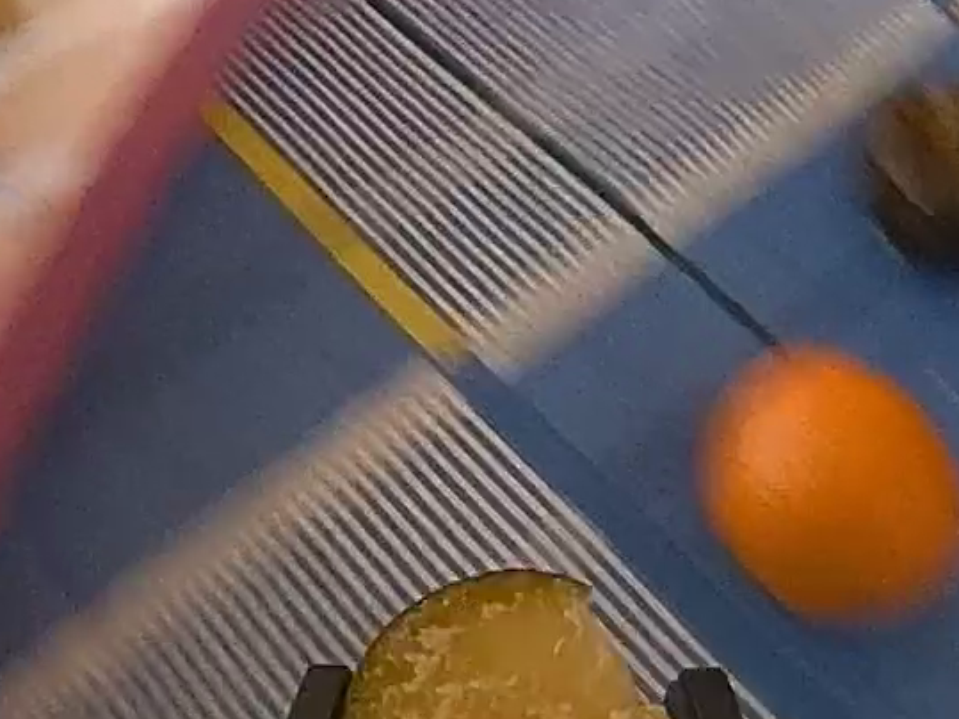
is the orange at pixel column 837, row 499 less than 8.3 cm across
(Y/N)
Y.

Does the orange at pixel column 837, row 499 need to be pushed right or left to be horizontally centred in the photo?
left

